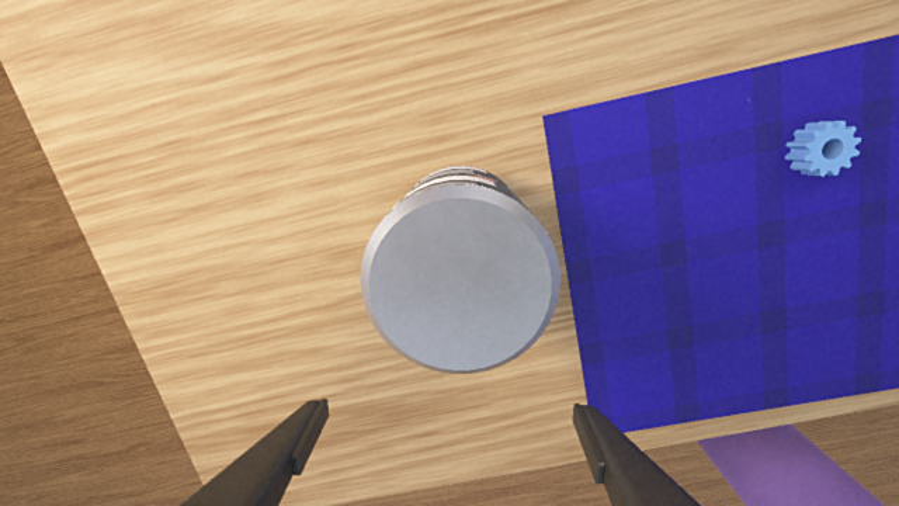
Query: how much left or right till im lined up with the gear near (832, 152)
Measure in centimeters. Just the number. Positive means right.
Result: +20.4
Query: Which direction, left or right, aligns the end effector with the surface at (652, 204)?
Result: right
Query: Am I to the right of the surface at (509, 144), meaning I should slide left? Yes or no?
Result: No.
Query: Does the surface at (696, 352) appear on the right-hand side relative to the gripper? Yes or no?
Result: Yes.
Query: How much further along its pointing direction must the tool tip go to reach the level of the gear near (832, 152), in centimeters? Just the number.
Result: 14.9
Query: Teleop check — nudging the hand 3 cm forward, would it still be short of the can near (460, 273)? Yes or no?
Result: Yes.
